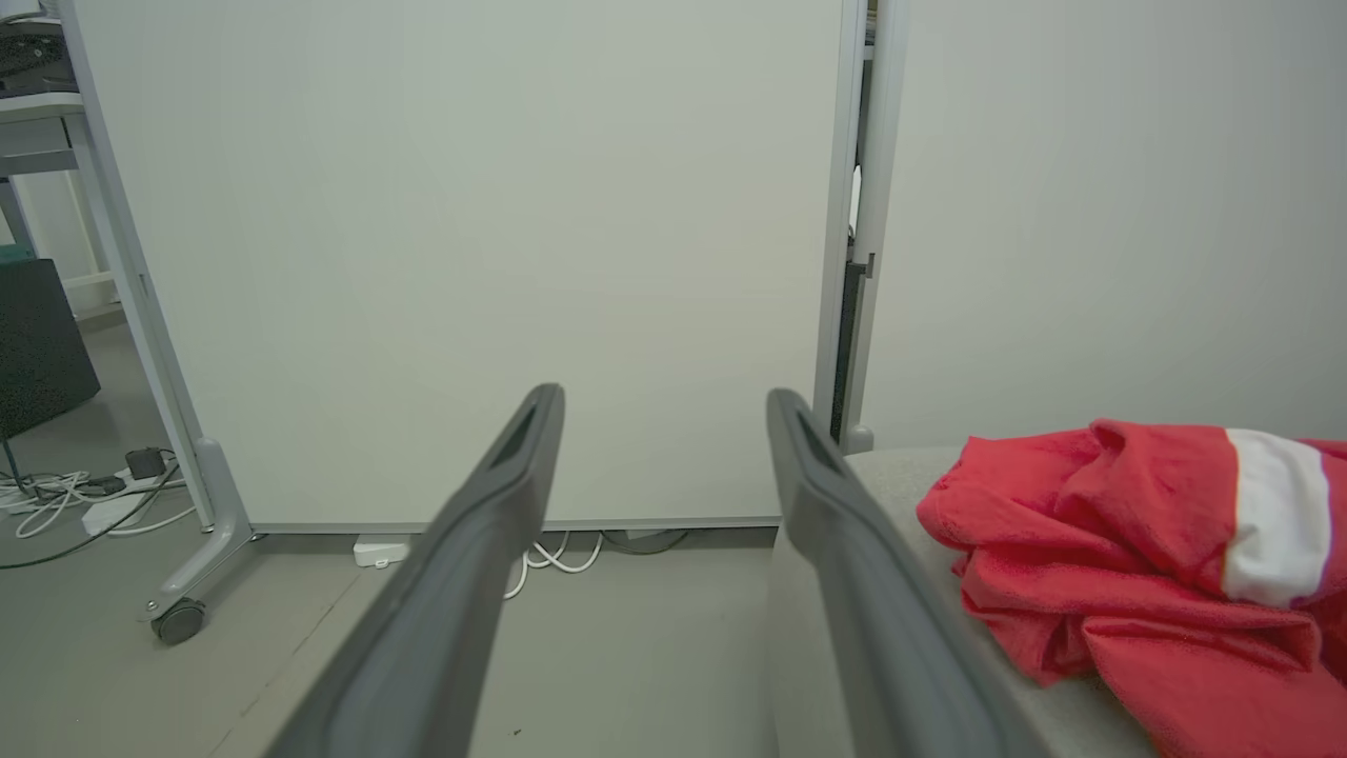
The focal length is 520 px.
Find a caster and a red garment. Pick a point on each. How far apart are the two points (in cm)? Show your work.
Caster: at (175, 627), depth ≈ 71.3 cm
Red garment: at (1124, 524), depth ≈ 23.7 cm
Gap across the image ≈ 97.9 cm
Depth gap = 71.3 - 23.7 = 47.6 cm
Distance = sqrt(gap across the image^2 + depth gap^2) = sqrt(97.9^2 + 47.6^2) = 108.9 cm
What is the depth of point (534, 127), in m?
0.637
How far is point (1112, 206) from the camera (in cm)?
65.2
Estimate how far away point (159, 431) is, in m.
1.411
